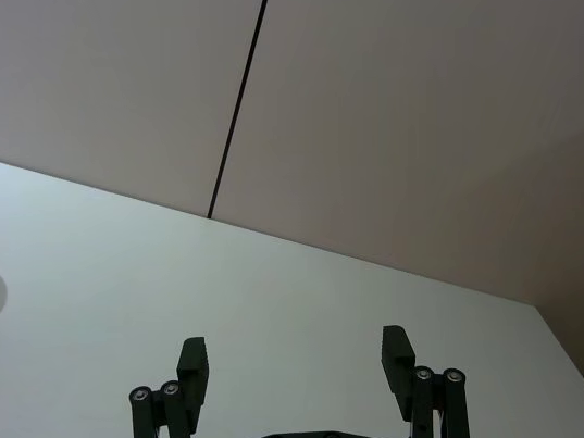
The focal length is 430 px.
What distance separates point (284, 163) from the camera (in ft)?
1.458

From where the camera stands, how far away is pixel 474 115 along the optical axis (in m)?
0.406

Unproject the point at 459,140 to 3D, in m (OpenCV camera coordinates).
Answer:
(0.164, -0.077, 0.421)

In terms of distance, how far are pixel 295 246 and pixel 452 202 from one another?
0.577 ft

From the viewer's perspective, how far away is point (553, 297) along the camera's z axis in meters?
0.527

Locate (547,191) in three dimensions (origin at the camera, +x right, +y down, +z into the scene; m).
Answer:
(0.266, -0.028, 0.447)

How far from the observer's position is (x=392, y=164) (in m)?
0.440

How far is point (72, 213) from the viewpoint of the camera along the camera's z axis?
1.336 feet

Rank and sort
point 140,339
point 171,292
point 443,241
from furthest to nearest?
1. point 443,241
2. point 171,292
3. point 140,339

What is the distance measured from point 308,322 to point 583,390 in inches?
11.85

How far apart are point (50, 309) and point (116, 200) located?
0.154 metres

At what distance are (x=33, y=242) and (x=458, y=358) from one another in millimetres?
407

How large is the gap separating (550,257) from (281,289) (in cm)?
31.9

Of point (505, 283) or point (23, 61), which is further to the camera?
point (505, 283)

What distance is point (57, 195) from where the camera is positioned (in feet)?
1.382

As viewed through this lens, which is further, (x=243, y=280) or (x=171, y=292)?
(x=243, y=280)

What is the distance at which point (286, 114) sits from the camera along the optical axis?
415 millimetres

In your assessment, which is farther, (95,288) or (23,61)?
(23,61)

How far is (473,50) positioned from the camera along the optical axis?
0.373 metres

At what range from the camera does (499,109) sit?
40.1cm

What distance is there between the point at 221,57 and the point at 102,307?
0.785 ft

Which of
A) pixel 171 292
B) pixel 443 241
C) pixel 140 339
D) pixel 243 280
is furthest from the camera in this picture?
pixel 443 241

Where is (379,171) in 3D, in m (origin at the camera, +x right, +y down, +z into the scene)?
(0.090, -0.049, 0.445)
